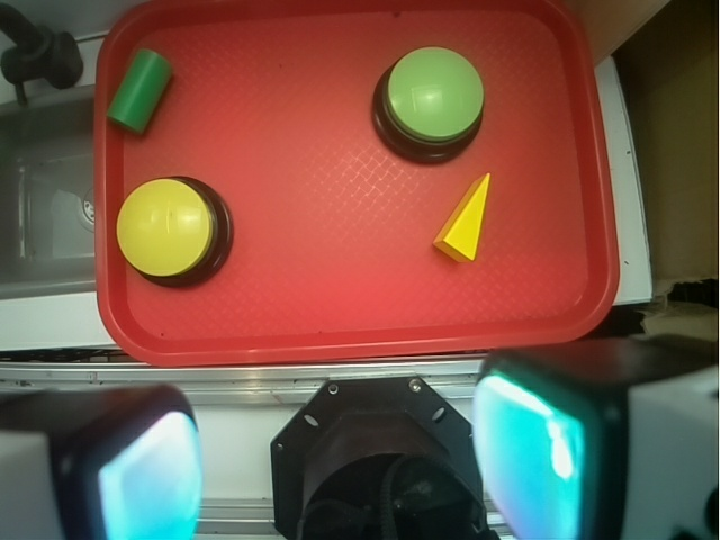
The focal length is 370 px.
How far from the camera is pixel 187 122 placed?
11.66 inches

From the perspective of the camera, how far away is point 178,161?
29.5 centimetres

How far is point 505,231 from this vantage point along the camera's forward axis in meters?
0.297

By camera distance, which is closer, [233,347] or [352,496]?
[352,496]

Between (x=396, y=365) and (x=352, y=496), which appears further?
(x=396, y=365)

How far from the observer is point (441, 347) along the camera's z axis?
0.925 ft

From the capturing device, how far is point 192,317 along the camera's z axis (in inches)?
11.44

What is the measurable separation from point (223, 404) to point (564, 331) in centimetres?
27.4

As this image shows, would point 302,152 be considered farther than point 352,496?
Yes

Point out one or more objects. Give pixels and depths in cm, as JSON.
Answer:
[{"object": "tray", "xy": [339, 304], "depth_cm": 29.3}, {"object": "wedge", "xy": [465, 219], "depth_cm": 26.7}]

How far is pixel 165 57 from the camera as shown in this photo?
29.9 cm

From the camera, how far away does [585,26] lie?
28.7cm

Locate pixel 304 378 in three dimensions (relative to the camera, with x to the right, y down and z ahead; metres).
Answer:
(-0.029, 0.079, 0.284)

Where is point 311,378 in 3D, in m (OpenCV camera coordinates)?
(-0.024, 0.079, 0.284)

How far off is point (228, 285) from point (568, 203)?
0.285m

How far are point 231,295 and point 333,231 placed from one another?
9.5 cm

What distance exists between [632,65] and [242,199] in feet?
1.195

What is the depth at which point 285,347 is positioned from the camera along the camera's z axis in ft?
0.929
